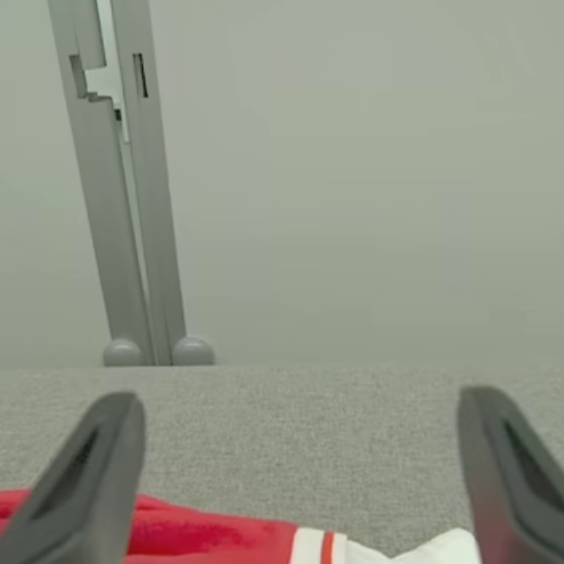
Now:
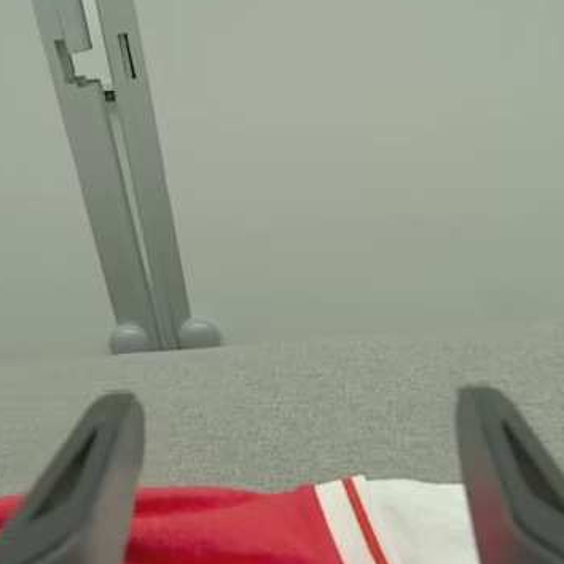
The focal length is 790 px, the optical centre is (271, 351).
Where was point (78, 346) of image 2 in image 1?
[72, 358]
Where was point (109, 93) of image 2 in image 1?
[118, 111]
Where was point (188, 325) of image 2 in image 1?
[183, 343]
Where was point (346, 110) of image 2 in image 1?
[351, 141]
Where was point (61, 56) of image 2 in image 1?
[74, 71]
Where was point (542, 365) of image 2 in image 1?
[540, 399]
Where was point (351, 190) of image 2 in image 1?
[352, 219]
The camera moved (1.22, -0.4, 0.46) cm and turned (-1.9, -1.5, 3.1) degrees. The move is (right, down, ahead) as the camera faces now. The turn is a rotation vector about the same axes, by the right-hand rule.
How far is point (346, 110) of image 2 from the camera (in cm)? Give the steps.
Same point in image 1: (351, 141)
Lens distortion: small
Corrected for the turn = (351, 141) rotated by (1.9, 1.5, -3.1) degrees = (360, 107)
Shift in x = 360 - 346 = 14 px
Pixels from centre = 360 - 271 = 89 px
Depth = (focal length * move right - pixels from centre * move ahead) / shift = (790 * 1.22 - 89 * 0.46) / 14 = (963.8 - 40.94) / 14 = 922.86 / 14 = 65.9 cm
